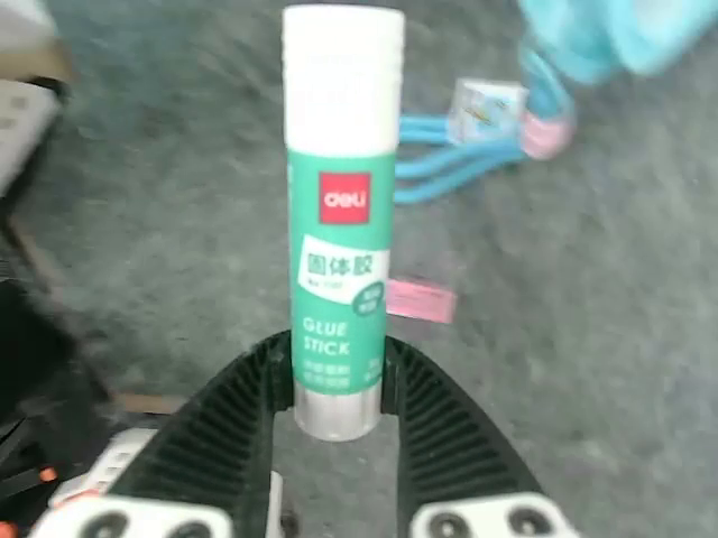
Of point (374, 211) and point (25, 177), nearest the camera position is point (374, 211).
The estimated depth of point (311, 277) from the camera is 108 millimeters.
Between point (128, 148) and point (358, 481), the one closer to the camera is point (128, 148).
Looking through the camera, point (488, 66) is about 233 millimeters away.
